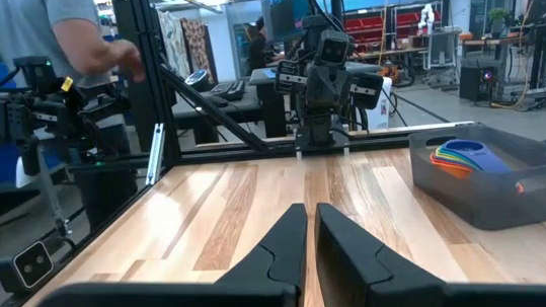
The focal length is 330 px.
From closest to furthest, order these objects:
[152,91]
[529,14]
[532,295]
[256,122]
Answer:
[532,295] → [152,91] → [256,122] → [529,14]

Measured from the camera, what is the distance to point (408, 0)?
4.096m

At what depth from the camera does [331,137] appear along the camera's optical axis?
2.362ft

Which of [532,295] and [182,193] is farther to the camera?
[182,193]

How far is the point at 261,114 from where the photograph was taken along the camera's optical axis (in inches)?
50.01

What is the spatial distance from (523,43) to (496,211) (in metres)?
4.489

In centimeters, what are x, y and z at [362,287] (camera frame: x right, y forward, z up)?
(1.7, 5.9, -2.5)

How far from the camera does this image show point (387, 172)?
0.559 m

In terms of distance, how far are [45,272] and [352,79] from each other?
53.4cm

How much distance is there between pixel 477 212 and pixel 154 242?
16.36 inches

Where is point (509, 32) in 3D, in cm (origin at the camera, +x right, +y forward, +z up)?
(286.6, 389.9, 146.4)

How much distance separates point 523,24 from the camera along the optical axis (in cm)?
373.2

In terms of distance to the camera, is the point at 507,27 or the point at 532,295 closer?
the point at 532,295

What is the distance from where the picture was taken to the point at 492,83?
12.549 feet

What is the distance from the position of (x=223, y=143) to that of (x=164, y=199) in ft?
0.918

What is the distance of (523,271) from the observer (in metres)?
0.296

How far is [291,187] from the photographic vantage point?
0.549 metres

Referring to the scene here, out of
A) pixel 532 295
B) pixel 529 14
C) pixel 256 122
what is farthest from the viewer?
pixel 529 14

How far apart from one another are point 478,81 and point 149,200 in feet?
14.464

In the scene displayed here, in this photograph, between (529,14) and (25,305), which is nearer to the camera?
(25,305)

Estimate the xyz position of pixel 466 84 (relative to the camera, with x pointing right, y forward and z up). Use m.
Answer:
(2.411, 4.005, 0.858)

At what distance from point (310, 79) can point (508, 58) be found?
4.411 m

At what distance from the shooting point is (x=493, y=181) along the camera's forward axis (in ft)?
1.237
